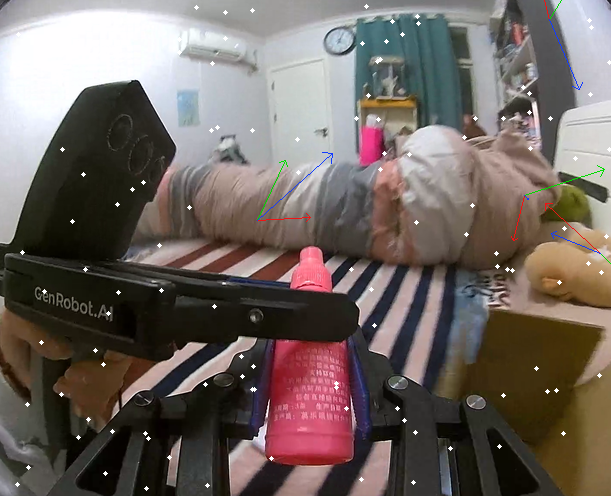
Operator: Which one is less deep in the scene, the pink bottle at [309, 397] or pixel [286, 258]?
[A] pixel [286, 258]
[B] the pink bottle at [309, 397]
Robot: B
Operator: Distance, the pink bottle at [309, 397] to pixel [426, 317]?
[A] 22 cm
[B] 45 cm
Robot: B
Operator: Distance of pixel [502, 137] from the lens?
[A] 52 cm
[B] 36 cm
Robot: A
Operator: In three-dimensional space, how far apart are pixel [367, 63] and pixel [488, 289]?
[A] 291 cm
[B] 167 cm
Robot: A
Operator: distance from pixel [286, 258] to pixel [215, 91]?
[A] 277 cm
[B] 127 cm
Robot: A
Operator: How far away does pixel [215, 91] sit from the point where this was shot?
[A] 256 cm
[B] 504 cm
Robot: A
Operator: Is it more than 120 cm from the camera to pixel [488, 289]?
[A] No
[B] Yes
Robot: A
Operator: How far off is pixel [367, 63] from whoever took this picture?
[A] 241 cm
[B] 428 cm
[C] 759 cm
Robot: A
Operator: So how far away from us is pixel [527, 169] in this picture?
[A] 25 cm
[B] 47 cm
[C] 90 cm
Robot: B
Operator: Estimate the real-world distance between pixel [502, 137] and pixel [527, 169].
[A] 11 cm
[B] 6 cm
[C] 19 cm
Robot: A
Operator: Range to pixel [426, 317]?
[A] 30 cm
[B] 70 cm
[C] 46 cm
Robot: C
